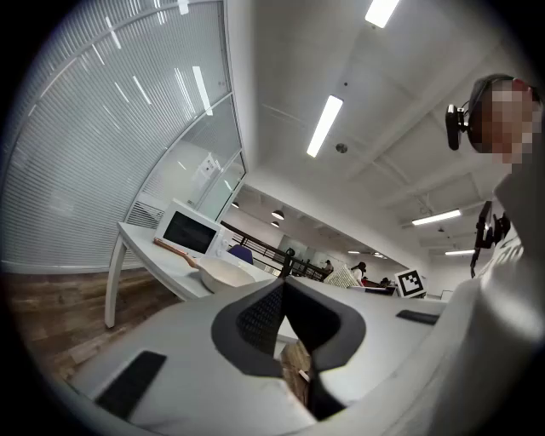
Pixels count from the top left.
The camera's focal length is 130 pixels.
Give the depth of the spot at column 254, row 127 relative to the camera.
2.14 m
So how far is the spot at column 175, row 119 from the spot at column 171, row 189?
0.77 m
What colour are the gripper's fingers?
Black
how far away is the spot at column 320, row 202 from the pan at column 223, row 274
3.09 m
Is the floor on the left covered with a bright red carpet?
No, it isn't
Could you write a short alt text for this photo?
A fisheye view past black gripper fingers shows a pan on a white table in a bright, open office.
